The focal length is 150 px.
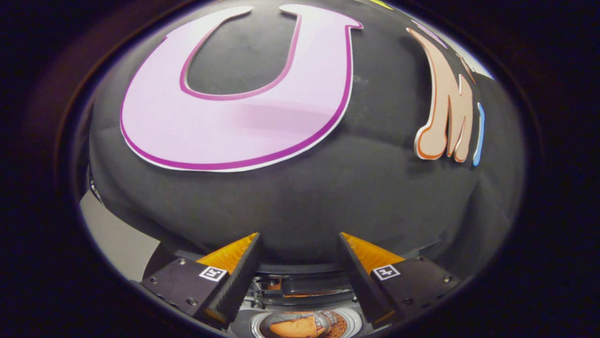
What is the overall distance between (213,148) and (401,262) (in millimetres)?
185

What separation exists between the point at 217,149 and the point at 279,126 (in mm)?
63

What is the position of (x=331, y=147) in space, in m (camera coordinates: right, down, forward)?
(0.025, -0.029, 0.138)

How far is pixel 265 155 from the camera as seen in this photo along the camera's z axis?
133 mm

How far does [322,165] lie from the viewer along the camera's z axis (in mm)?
142

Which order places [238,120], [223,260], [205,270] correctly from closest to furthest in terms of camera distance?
1. [205,270]
2. [223,260]
3. [238,120]

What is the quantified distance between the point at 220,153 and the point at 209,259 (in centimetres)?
10.5

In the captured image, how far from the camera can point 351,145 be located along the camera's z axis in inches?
5.47

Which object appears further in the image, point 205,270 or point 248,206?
point 248,206

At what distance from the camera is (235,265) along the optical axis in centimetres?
8.3

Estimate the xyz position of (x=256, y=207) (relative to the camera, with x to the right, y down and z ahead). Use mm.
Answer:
(-47, 37, 146)

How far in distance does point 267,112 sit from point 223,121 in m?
0.041

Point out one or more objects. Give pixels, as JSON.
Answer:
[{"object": "dark raised lid", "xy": [304, 286]}, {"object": "orange-brown garment", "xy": [295, 326]}, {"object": "washing machine", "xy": [349, 324]}]

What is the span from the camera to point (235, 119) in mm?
119

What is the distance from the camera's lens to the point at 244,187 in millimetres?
139

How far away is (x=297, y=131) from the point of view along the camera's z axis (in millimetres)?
130

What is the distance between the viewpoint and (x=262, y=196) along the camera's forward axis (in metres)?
0.144

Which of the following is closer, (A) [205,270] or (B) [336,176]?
(A) [205,270]
